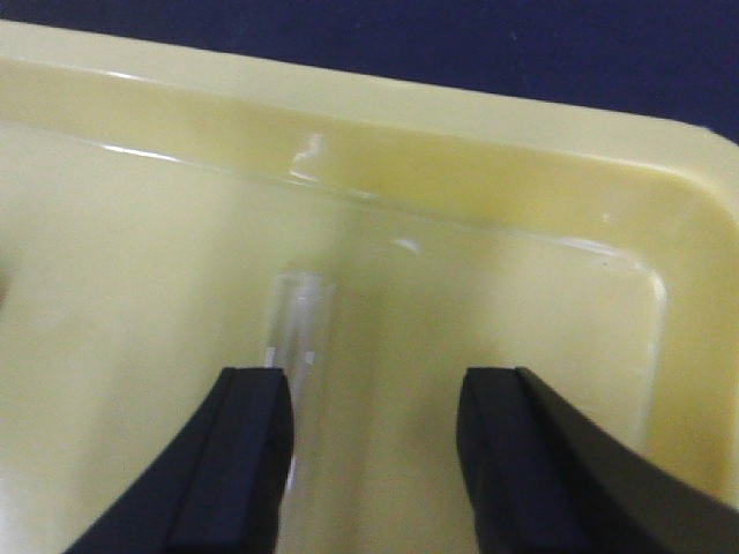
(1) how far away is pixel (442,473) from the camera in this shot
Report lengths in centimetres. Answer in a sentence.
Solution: The camera is separated from pixel (442,473) by 14.9 centimetres.
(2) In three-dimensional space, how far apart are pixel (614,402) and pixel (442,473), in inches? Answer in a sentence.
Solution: The distance from pixel (614,402) to pixel (442,473) is 1.9 inches.
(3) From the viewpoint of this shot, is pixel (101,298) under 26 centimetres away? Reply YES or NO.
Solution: YES
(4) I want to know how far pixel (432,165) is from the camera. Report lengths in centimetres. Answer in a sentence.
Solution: Measured from the camera, pixel (432,165) is 15.2 centimetres away.
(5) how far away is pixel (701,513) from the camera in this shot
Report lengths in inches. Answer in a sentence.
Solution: The depth of pixel (701,513) is 2.5 inches.
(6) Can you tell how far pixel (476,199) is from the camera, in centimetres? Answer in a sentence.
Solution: Measured from the camera, pixel (476,199) is 15.8 centimetres away.
